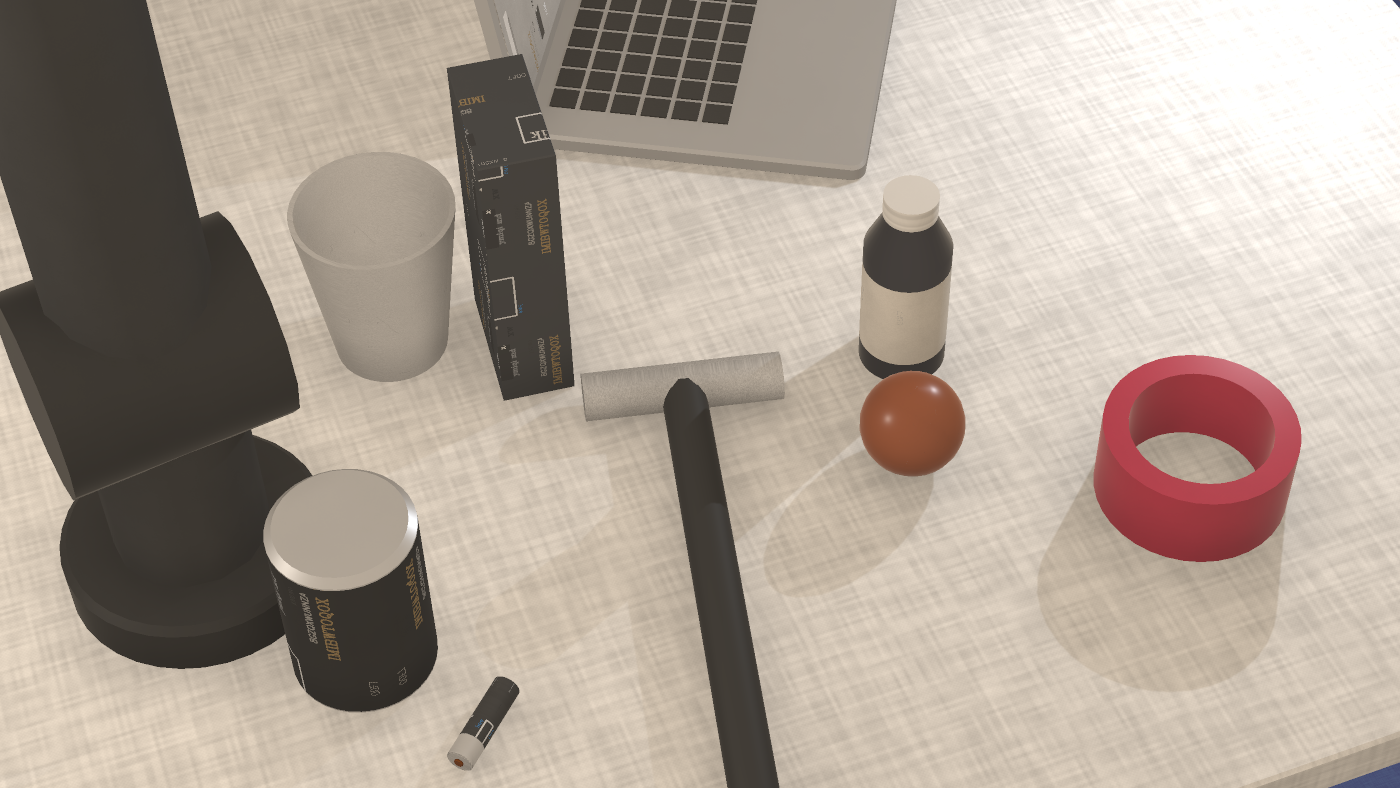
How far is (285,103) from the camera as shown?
1.564m

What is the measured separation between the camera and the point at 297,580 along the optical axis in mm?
1183

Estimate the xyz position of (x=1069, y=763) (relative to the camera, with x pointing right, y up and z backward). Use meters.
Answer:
(0.182, -0.182, -1.234)

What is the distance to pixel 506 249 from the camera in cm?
131.0

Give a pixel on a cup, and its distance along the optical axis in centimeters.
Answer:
(377, 228), 141.1 centimeters

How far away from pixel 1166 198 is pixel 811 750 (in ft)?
1.466

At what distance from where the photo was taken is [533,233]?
130.7 centimetres

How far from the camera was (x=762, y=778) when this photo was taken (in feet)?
3.943

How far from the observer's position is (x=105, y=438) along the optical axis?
3.778 feet

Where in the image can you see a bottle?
(905, 281)

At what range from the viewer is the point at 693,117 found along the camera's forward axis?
1530 millimetres

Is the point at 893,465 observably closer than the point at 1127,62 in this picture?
Yes

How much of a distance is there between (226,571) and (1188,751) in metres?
0.490

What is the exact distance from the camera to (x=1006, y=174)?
1511 mm

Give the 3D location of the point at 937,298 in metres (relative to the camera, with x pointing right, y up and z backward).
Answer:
(0.129, 0.052, -1.358)

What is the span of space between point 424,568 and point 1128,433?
374mm

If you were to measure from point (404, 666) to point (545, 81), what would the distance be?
1.499 feet

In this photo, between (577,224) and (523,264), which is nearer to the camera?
(523,264)

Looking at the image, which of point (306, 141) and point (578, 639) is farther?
point (306, 141)
